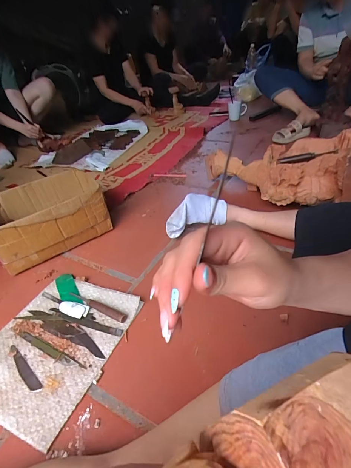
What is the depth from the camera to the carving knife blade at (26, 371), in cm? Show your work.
Opposite edges: (10, 346), (39, 390)
True size parallel to the image plane ≈ 10.5 cm
Size in the image = √((39 − 10)² + (390 − 346)²) = 53 px
Focal length ≈ 270 px
Distance from the camera = focal length × true size ÷ size in the image = 270 × 10.5 ÷ 53 = 53.5 cm
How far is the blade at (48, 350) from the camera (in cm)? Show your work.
Opposite edges: (20, 331), (85, 369)
True size parallel to the image plane ≈ 15.6 cm
Size in the image = √((85 − 20)² + (369 − 331)²) = 75 px
Distance from the camera = focal length × true size ÷ size in the image = 270 × 15.6 ÷ 75 = 56.2 cm
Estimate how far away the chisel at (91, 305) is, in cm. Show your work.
Opposite edges: (43, 292), (126, 318)
True size parallel to the image plane ≈ 20.4 cm
Size in the image = √((126 − 43)² + (318 − 292)²) = 87 px
Distance from the camera = focal length × true size ÷ size in the image = 270 × 20.4 ÷ 87 = 63.3 cm
